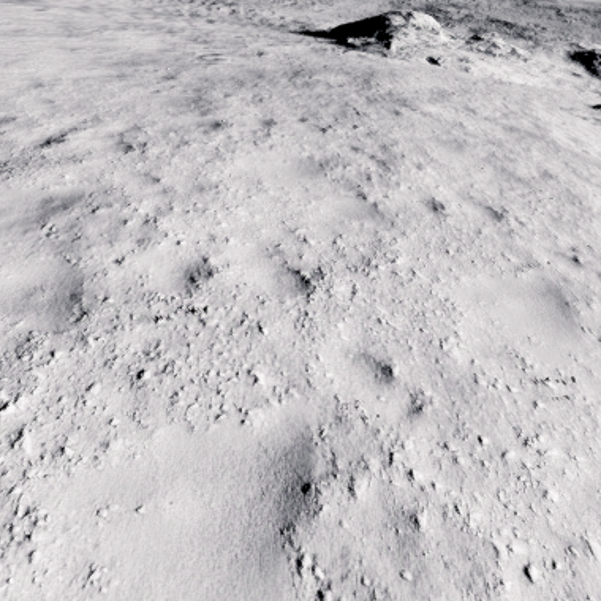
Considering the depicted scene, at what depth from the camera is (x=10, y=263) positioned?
4707mm

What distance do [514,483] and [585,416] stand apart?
3.93 ft

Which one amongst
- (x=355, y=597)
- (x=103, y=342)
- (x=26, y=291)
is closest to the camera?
(x=355, y=597)

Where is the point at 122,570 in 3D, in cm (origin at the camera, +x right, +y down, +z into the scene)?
(-94, 139, 293)

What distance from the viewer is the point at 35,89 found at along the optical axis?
9583 millimetres

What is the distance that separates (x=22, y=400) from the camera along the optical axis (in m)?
3.60

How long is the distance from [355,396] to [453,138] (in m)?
8.85

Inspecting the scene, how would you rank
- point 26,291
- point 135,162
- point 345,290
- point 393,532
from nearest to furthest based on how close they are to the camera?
point 393,532 < point 26,291 < point 345,290 < point 135,162

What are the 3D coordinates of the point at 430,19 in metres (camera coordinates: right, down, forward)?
(8.38, -18.03, 30.07)

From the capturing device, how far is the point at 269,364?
14.2ft

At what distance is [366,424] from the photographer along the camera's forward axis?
13.2ft

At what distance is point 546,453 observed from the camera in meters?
4.07

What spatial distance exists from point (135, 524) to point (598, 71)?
35.3m

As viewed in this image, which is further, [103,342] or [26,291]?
[26,291]

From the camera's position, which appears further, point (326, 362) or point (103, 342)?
point (326, 362)

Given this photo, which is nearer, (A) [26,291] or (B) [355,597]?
(B) [355,597]

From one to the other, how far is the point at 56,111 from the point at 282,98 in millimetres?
5394

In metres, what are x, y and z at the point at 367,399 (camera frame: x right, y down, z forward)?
(0.54, 0.76, 4.22)

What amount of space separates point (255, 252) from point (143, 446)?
266cm

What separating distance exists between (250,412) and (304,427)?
0.41 m

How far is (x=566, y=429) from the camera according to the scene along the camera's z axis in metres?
4.39

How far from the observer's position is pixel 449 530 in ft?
11.4

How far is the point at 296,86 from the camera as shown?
536 inches
